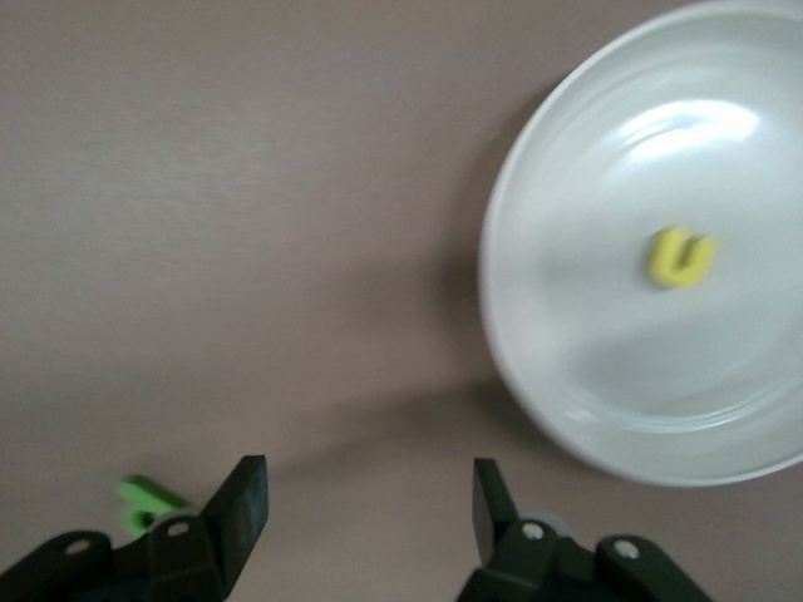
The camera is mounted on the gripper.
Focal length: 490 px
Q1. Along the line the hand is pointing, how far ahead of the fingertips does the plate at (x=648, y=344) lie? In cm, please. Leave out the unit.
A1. 6.4

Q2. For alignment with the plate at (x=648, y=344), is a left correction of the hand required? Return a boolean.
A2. false

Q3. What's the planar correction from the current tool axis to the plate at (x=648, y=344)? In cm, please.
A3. right: 12.4, up: 3.3

